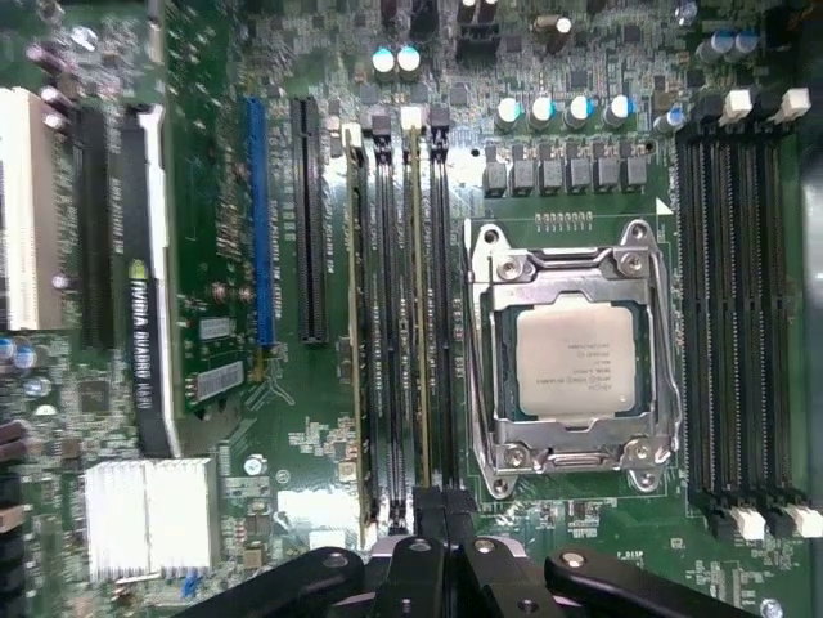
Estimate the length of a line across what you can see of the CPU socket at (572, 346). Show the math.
Physical size ~ 8.2 cm
Edges: (569, 249), (576, 470)
Size in the image = sqrt((576 - 569)**2 + (470 - 249)**2) = 221 px
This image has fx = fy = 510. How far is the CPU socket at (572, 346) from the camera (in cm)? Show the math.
Depth = focal length * physical size / size in the image = 510 * 8.2 / 221 = 18.9 cm
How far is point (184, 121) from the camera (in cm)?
13.0
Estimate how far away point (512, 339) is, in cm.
18.8
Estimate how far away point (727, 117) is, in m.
0.178
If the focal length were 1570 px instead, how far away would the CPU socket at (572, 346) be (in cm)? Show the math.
Depth = focal length * physical size / size in the image = 1570 * 8.2 / 221 = 58.3 cm
